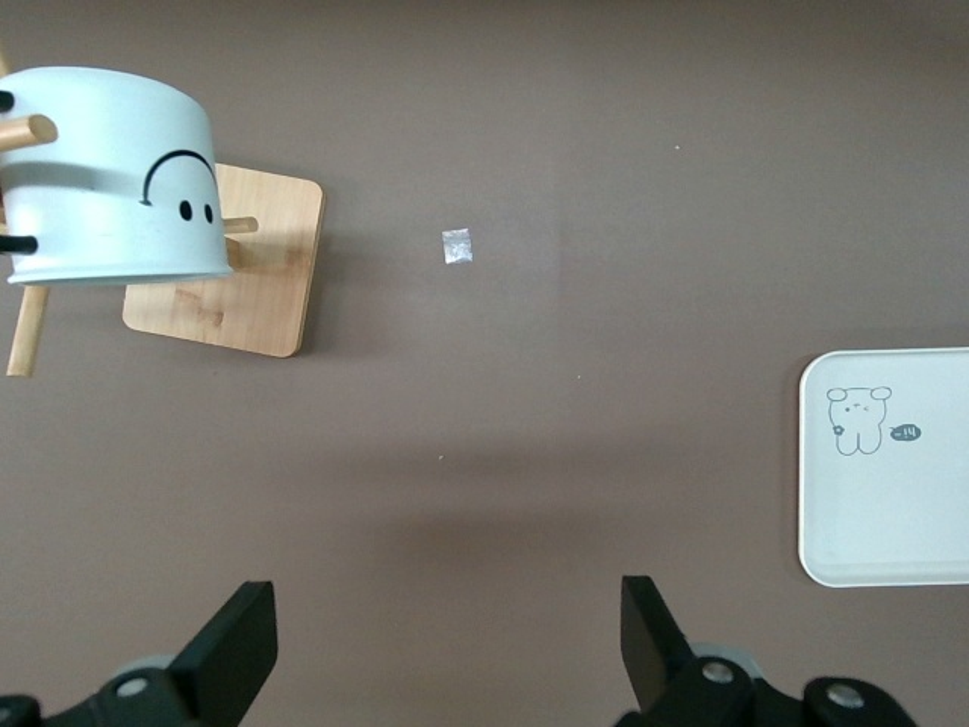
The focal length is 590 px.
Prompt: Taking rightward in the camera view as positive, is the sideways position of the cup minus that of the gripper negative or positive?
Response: Negative

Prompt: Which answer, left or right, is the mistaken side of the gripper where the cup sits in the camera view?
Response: Right

